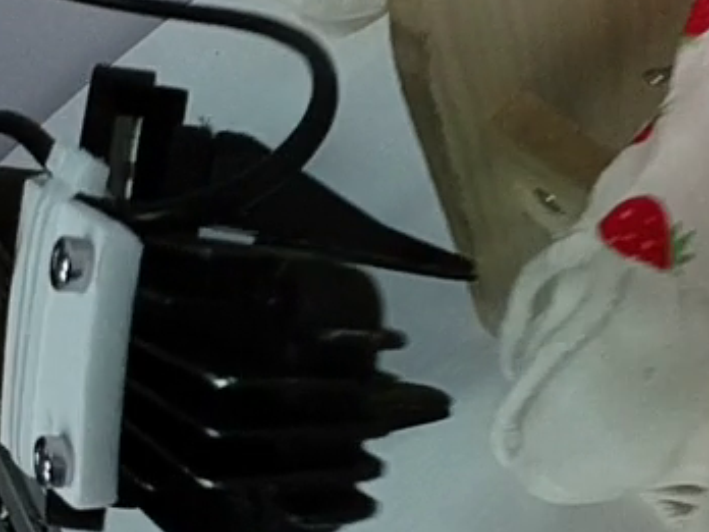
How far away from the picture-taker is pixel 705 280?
0.407 feet

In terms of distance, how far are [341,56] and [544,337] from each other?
0.257m

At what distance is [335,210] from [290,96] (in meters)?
0.227

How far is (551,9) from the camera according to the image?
0.153 meters

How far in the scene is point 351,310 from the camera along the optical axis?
0.077m

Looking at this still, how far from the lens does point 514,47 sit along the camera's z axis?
6.05 inches

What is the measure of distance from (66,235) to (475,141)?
109 millimetres

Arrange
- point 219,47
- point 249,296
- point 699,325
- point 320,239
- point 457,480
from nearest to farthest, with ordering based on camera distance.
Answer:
point 249,296, point 699,325, point 320,239, point 457,480, point 219,47

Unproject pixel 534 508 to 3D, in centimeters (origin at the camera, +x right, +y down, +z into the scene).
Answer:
(6.4, 8.6, 23.3)

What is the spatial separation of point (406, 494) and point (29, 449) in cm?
18.3

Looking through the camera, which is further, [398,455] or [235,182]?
[398,455]

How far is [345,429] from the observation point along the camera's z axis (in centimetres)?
7.8

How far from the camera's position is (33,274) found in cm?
9.1

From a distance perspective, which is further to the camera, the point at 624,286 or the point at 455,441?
the point at 455,441

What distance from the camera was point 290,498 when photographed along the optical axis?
75 mm

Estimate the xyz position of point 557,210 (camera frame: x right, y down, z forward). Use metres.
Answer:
(0.055, -0.015, 0.185)

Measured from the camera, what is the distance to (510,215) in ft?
0.656

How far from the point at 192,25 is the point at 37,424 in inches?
15.55

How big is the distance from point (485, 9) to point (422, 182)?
176 mm

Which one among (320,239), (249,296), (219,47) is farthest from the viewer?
(219,47)

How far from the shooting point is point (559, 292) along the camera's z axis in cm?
15.2

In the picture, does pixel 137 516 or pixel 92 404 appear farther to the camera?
pixel 137 516

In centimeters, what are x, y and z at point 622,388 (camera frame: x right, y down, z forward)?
(6.0, 2.7, 14.8)
